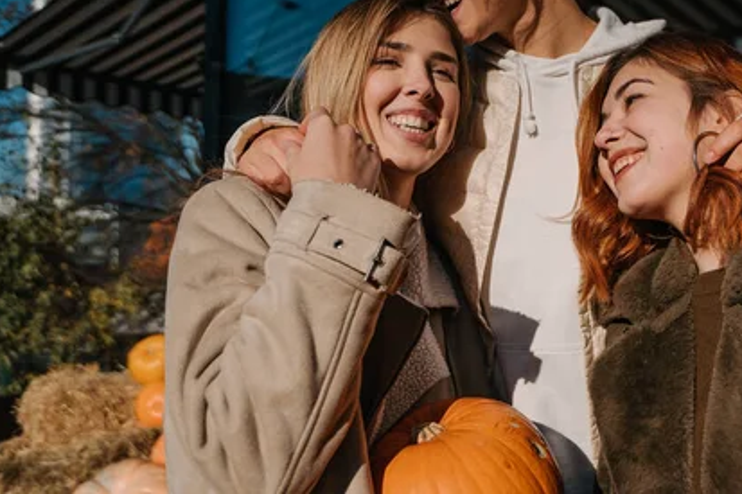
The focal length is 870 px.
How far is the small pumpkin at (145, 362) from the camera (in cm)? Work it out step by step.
Edges: (146, 336), (146, 384)
True span ≈ 23.5 cm
Apparent span = 384 - 336 = 48 px
Depth = focal length · true span / apparent span = 870 · 23.5 / 48 = 425.9 cm
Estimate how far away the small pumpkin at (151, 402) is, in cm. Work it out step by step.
Edges: (150, 383), (149, 428)
True span ≈ 20.3 cm
Apparent span = √((150 - 149)² + (428 - 383)²) = 45 px
Depth = focal length · true span / apparent span = 870 · 20.3 / 45 = 392.5 cm
